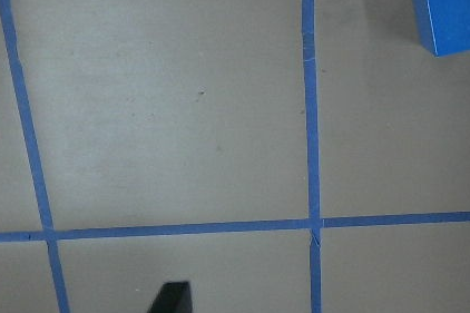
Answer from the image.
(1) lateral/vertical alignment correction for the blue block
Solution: Right by 3.8 inches; up by 4.0 inches.
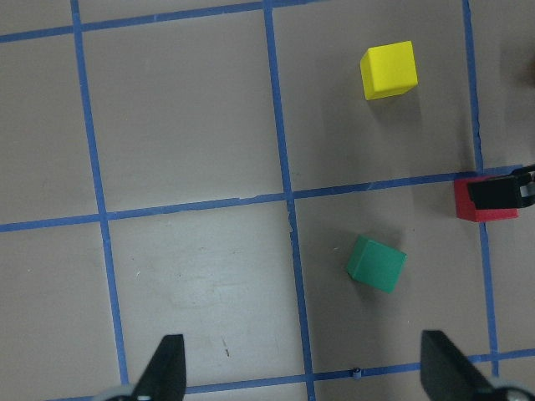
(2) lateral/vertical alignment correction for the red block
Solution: Right by 8.7 inches; up by 0.4 inches.
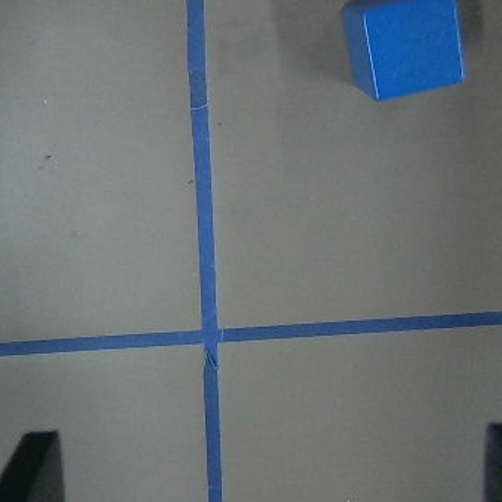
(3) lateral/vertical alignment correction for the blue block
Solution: Right by 3.3 inches; up by 4.6 inches.
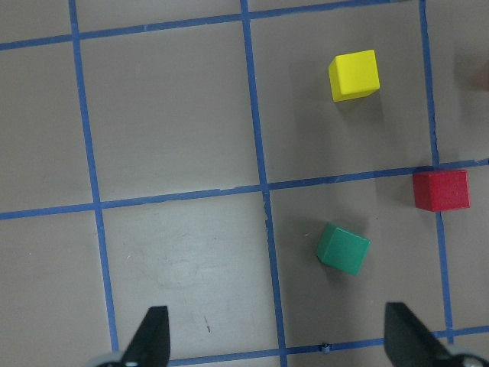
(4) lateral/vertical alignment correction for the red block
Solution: Right by 9.1 inches; up by 0.7 inches.
